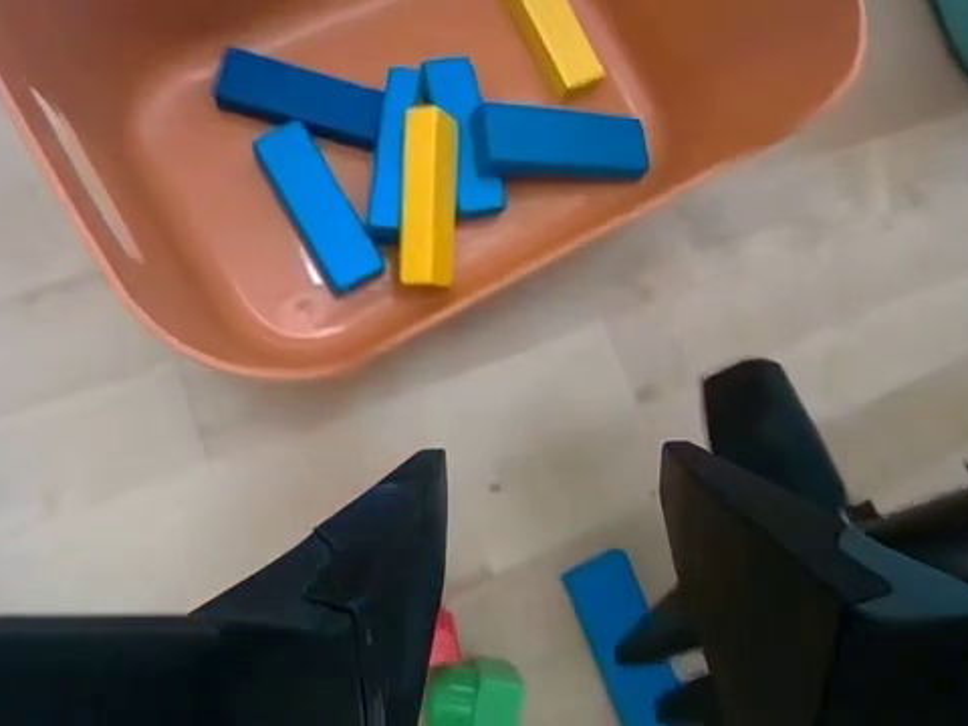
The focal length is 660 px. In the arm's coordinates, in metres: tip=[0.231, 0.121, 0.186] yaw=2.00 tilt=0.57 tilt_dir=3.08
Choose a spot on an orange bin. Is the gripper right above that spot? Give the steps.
Orange bin: pixel (236, 303)
Where the gripper would land: (384, 473)
Error right in the picture: about -0.066 m
Error up in the picture: about 0.072 m
Picture right, in the arm's axes = (cos(yaw), sin(yaw)) = (cos(2.00), sin(2.00)) = (-0.416, 0.909)
Picture up, in the arm's axes = (-sin(yaw), cos(yaw)) = (-0.909, -0.416)
Move = error right * picture right + error up * picture up = -0.066 * (-0.416, 0.909) + 0.072 * (-0.909, -0.416) = (-0.038, -0.090) m
Goal = tip + move = (0.231, 0.121) + (-0.038, -0.090) = (0.193, 0.031) m
Length of the move = sqrt((-0.038)^2 + (-0.090)^2) = 0.098 m
Lined up (within 0.02 m)? 0.098 >= 0.02, so no
